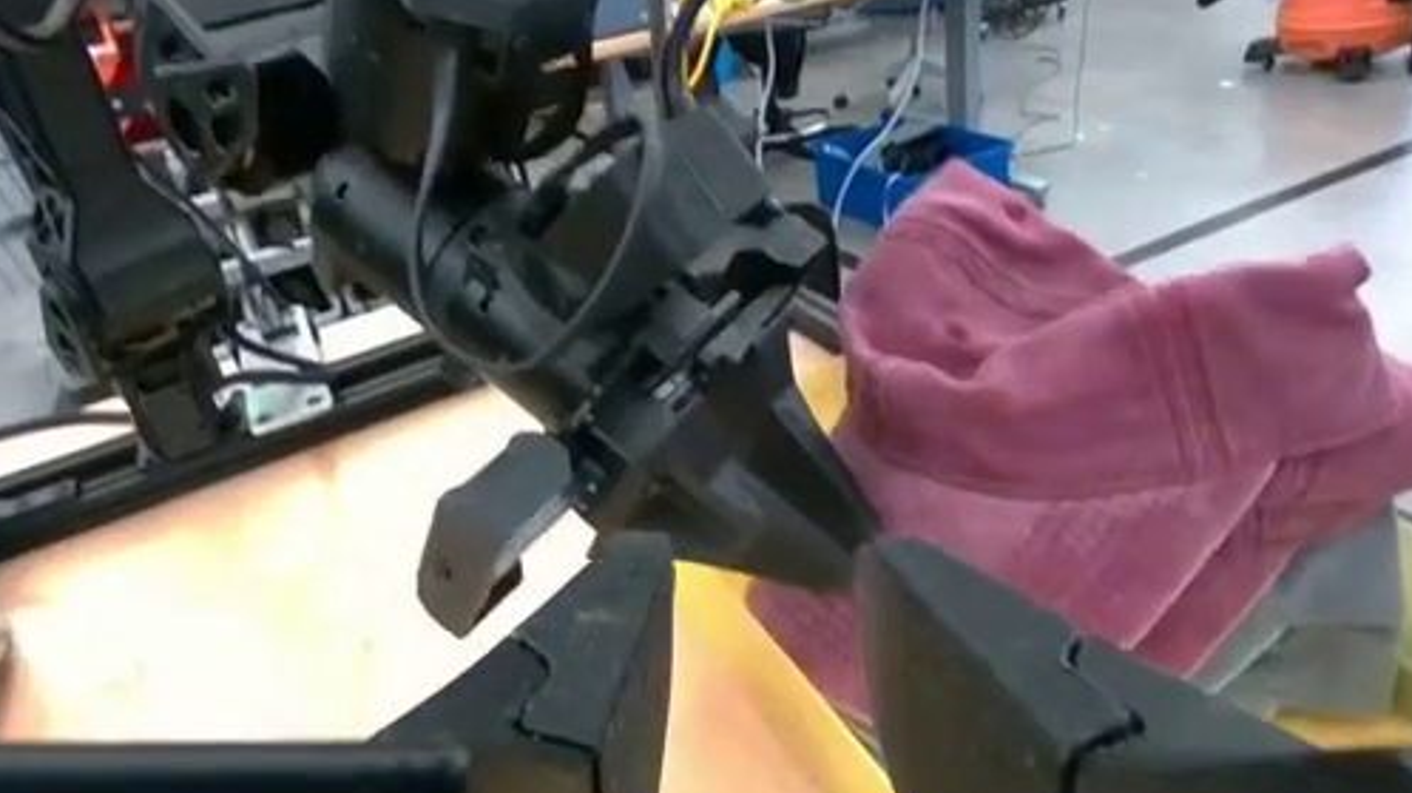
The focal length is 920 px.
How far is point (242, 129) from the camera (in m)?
0.28
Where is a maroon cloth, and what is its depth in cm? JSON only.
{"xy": [1120, 433], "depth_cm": 24.2}
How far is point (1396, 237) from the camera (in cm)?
230.2
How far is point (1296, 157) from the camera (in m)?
2.81
